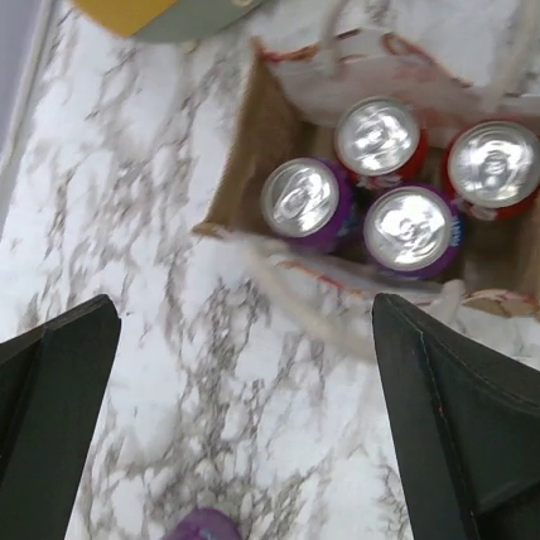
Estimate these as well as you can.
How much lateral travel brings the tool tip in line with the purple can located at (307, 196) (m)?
right by 0.04 meters
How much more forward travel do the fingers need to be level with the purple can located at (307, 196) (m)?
around 0.16 meters
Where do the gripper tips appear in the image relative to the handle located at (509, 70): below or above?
below
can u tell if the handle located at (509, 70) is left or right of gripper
right
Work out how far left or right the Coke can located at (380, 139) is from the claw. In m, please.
right by 0.08 meters
